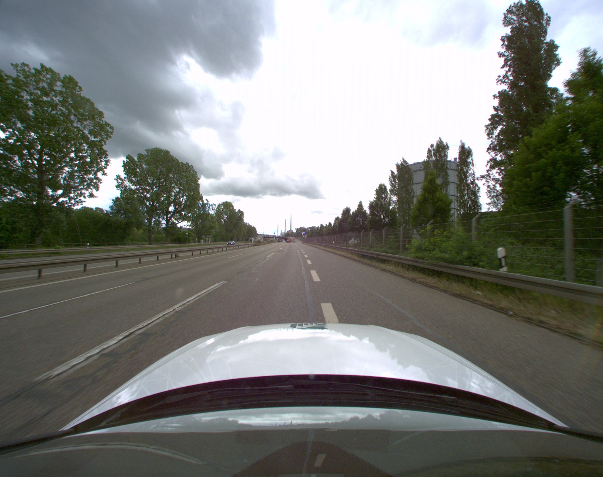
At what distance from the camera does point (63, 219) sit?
97.3ft

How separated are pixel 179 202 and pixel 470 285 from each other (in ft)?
222

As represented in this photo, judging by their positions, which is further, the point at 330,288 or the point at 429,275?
the point at 429,275

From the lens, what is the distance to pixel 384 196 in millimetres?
23211

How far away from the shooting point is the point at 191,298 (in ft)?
19.3

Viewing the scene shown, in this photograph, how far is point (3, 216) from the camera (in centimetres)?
2551

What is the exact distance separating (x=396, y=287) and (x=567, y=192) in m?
5.37

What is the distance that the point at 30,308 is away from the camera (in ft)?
17.2

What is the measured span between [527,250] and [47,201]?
50.2 m

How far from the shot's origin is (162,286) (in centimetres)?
751

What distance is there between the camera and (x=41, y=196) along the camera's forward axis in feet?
92.4

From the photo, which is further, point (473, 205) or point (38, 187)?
point (38, 187)

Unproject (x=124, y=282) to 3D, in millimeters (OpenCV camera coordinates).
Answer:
(-6797, 1681, 8481)

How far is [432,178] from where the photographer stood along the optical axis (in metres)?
14.5

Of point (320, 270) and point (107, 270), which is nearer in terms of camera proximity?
point (320, 270)

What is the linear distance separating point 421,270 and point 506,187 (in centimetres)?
400

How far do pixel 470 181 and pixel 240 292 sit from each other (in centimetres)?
3119

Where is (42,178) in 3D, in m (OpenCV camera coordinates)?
(-34.48, -7.54, 29.61)

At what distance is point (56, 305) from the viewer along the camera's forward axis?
5.43 meters

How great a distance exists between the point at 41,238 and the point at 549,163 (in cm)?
4730

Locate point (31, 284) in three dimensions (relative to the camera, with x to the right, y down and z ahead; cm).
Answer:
(-1011, 173, 832)

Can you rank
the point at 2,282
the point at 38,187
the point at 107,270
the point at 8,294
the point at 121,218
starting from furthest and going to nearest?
the point at 121,218
the point at 38,187
the point at 107,270
the point at 2,282
the point at 8,294

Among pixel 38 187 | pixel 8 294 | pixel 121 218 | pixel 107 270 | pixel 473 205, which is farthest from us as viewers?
pixel 121 218
